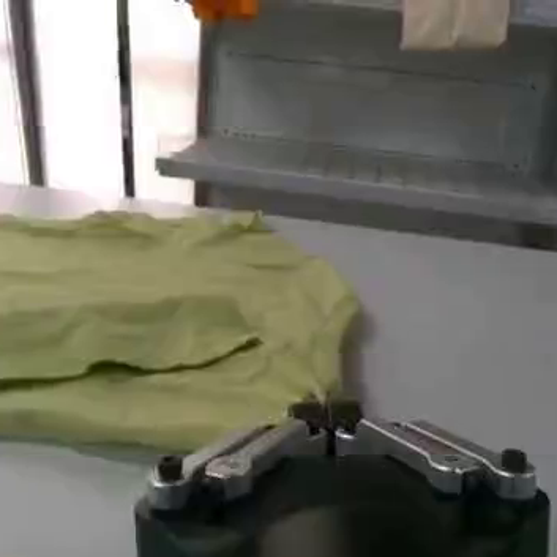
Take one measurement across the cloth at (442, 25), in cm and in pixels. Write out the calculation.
Actual span ≈ 18.9 cm
Edges: (403, 25), (507, 25)
Apparent span = 507 − 403 = 104 px
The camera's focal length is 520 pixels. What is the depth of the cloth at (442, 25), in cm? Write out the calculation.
Distance from the camera = focal length × actual span / apparent span = 520 × 18.9 / 104 = 94.5 cm
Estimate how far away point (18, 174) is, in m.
1.87
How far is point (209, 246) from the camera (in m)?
0.48
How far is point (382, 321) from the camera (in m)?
0.37
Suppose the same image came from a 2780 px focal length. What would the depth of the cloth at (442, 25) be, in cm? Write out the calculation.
Distance from the camera = focal length × actual span / apparent span = 2780 × 18.9 / 104 = 505.2 cm
